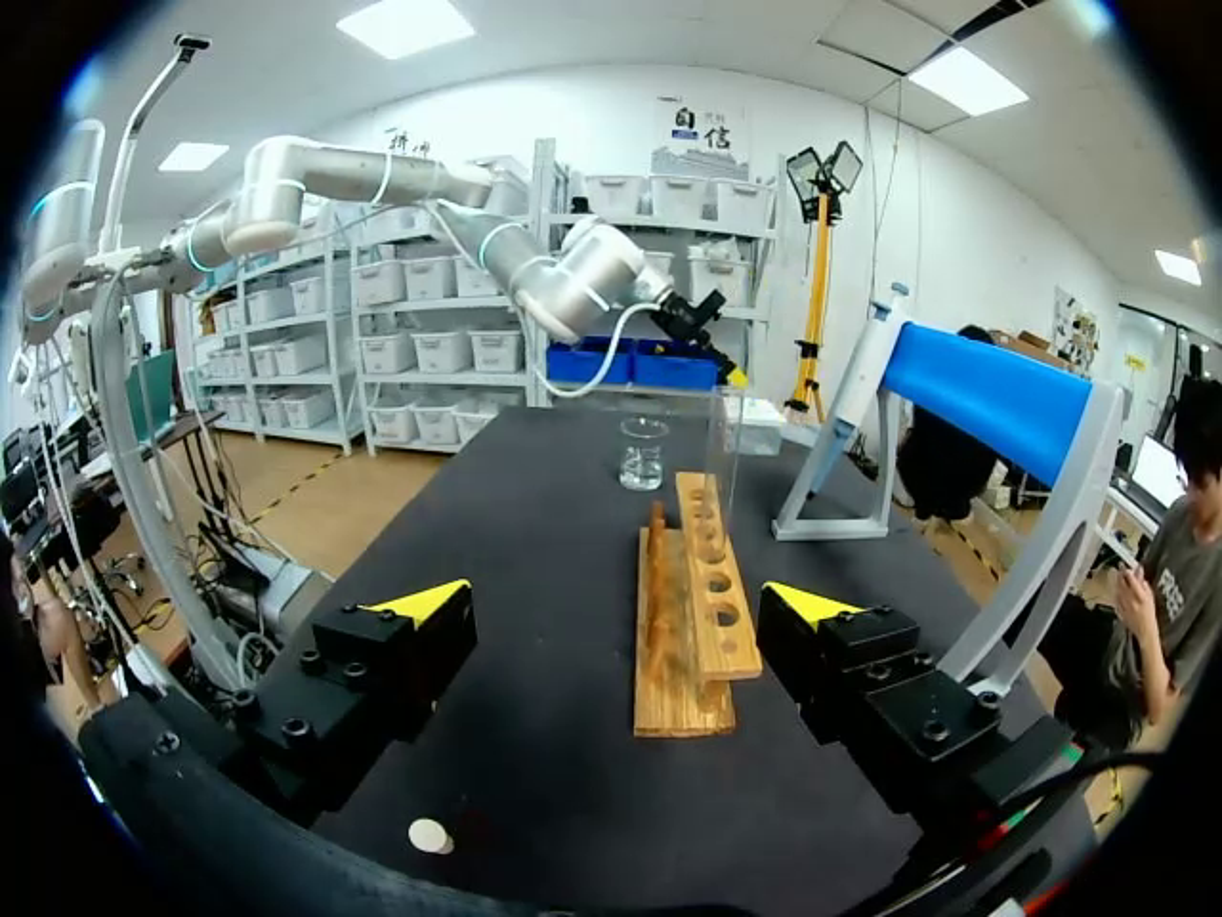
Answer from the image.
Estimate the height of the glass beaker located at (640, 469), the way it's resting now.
Its top is 0.08 metres up.

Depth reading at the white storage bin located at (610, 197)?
Maybe 1.72 metres.

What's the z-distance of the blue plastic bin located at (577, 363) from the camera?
1.93 metres from the camera.

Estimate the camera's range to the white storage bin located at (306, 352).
Roughly 2.25 metres from the viewpoint.

